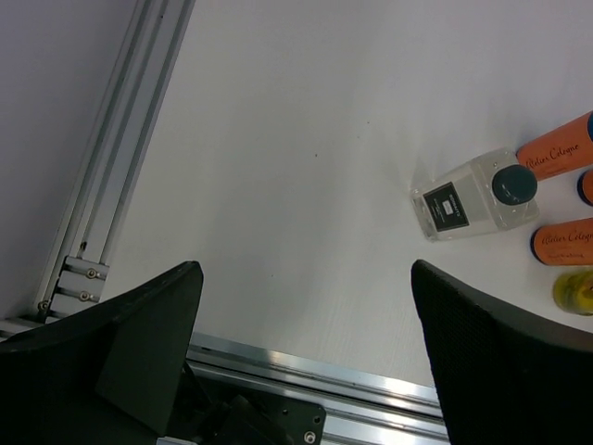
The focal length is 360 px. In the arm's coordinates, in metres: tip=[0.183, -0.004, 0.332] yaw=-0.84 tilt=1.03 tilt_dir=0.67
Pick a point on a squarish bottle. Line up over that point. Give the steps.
Squarish bottle: pixel (485, 197)
Spot straight below the gripper: (281, 277)
Offset right in the picture ≈ 0.182 m
Offset up in the picture ≈ 0.070 m
Picture right, in the arm's axes = (cos(yaw), sin(yaw)) = (cos(-0.84), sin(-0.84)) = (0.667, -0.745)
Picture up, in the arm's axes = (-sin(yaw), cos(yaw)) = (0.745, 0.667)
Move = offset right × picture right + offset up × picture up = 0.182 × (0.667, -0.745) + 0.070 × (0.745, 0.667) = (0.174, -0.089) m
New position = tip + move = (0.183, -0.004) + (0.174, -0.089) = (0.357, -0.093) m
Distance to move = √(0.174² + (-0.089)²) = 0.195 m
Already lined up (within 0.02 m)? 0.195 ≥ 0.02, so no
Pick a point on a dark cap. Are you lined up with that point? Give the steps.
Dark cap: pixel (513, 183)
Spot straight below the gripper: (281, 277)
Offset right in the picture ≈ 0.199 m
Offset up in the picture ≈ 0.078 m
Picture right, in the arm's axes = (cos(yaw), sin(yaw)) = (cos(-0.84), sin(-0.84)) = (0.667, -0.745)
Picture up, in the arm's axes = (-sin(yaw), cos(yaw)) = (0.745, 0.667)
Move = offset right × picture right + offset up × picture up = 0.199 × (0.667, -0.745) + 0.078 × (0.745, 0.667) = (0.191, -0.096) m
New position = tip + move = (0.183, -0.004) + (0.191, -0.096) = (0.374, -0.100) m
Distance to move = √(0.191² + (-0.096)²) = 0.214 m
Lined up (within 0.02 m)? 0.214 ≥ 0.02, so no
